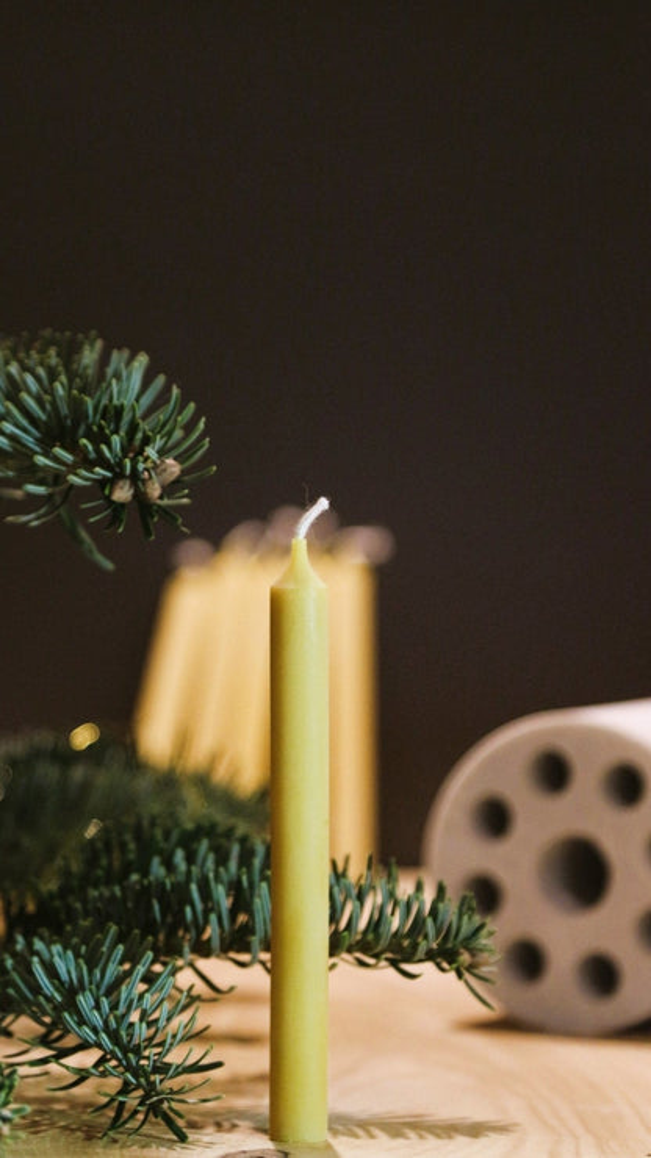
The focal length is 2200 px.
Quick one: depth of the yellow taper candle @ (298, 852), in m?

Roughly 0.458 m.

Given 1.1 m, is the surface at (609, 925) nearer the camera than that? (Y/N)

Y

